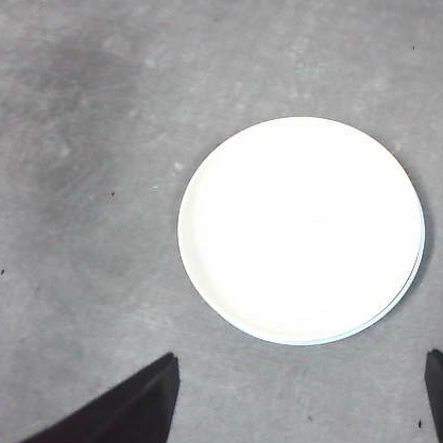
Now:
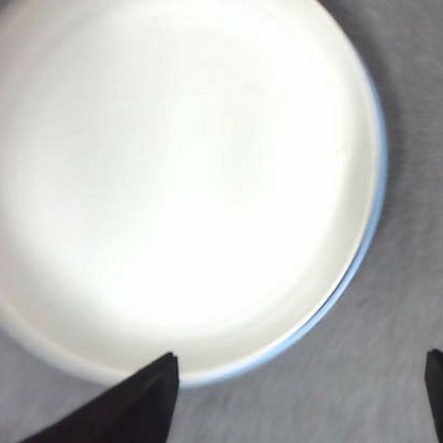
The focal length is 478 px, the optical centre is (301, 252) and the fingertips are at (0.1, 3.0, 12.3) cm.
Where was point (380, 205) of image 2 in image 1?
[419, 267]
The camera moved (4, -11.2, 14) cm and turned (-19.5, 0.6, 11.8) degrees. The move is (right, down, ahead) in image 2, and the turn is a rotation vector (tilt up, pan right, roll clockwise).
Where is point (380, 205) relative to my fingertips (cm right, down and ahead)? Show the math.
In image 1: (419, 267)
Lens distortion: small
Without the rotation = (419, 267) rotated by (19.5, -0.6, -11.8) degrees = (404, 75)
Parallax in y = 75 - 205 = -130 px
Pixels from centre = 75 - 252 = -177 px
Depth = (focal length * move down - pixels from centre * move ahead) / parallax = (478 * (-11.2) - (-177) * 14) / (-130) = (-5353.6 - (-2478)) / (-130) = -2875.6 / (-130) = 22.1 cm
Right of the camera = (x - centre x) * depth / focal length = (380 - 301) * 22.1 / 478 = 3.7 cm
Down from the camera = (y - centre y) * depth / focal length = (205 - 252) * 22.1 / 478 = -2.2 cm
From the fingertips = (right, down, depth) - fingertips = (3.7, -2.2, 22.1) - (0.1, 3.0, 12.3) = (3.6, -5.2, 9.8) cm
Is that point where the fingertips would close? no
